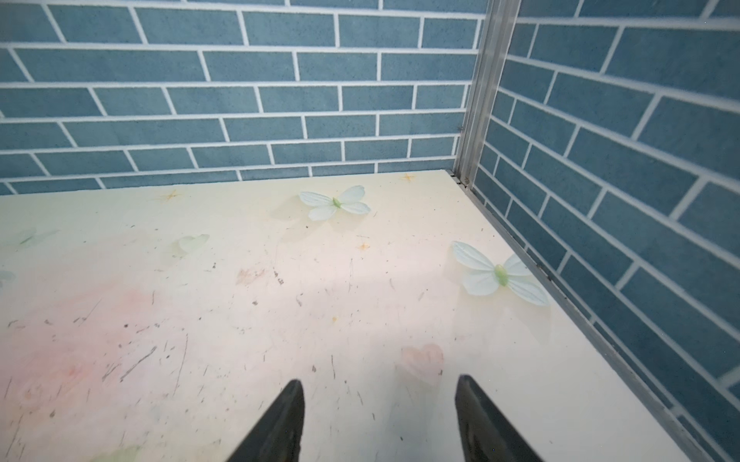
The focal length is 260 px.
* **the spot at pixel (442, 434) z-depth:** 7.0 inches
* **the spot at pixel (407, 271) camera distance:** 11.5 inches
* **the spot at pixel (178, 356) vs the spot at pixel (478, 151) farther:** The spot at pixel (478, 151)
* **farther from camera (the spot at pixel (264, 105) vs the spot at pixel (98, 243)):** The spot at pixel (264, 105)
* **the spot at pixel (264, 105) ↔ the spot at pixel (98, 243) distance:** 10.8 inches
